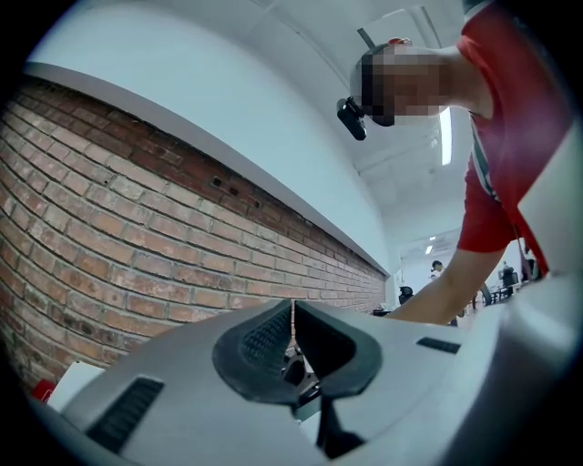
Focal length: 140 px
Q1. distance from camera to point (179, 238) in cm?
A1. 35.4 centimetres

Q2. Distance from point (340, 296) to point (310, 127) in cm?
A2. 141.1 centimetres

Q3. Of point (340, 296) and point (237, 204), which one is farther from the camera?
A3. point (340, 296)

